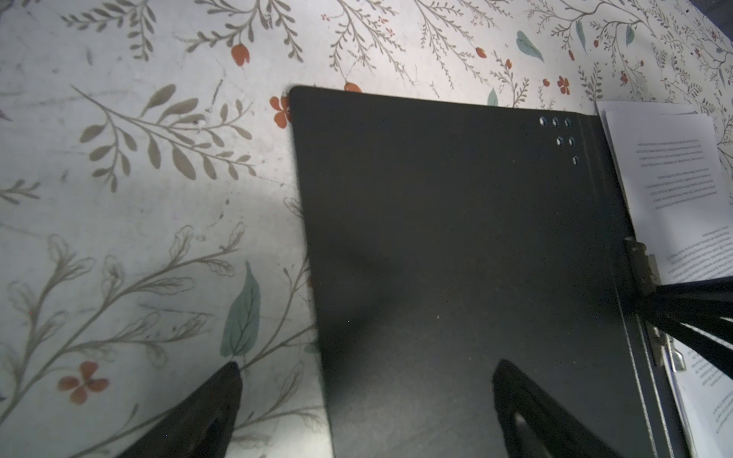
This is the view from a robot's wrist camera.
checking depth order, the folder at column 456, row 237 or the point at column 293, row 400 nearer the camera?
the point at column 293, row 400
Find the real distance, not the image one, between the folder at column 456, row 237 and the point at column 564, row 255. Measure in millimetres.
96 mm
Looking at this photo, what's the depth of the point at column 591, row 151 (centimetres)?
21.8 cm
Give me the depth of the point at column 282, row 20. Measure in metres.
0.132 m
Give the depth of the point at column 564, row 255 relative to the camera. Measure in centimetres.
18.5 cm
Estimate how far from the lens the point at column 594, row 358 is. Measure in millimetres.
182 mm
